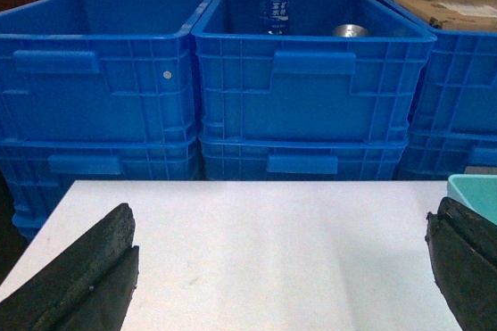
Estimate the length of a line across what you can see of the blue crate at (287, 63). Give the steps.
Real span ≈ 29.4 cm
Endpoints: (200, 62), (422, 66)
Span in the image = √((422 − 200)² + (66 − 62)²) = 222 px
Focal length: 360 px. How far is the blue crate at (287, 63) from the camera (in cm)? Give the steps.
Distance = focal length × real span ÷ span in the image = 360 × 29.4 ÷ 222 = 47.7 cm
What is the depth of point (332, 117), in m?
0.513
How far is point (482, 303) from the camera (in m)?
0.079
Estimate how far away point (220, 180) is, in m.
0.536
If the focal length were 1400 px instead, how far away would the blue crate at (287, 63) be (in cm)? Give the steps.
Distance = focal length × real span ÷ span in the image = 1400 × 29.4 ÷ 222 = 185.4 cm
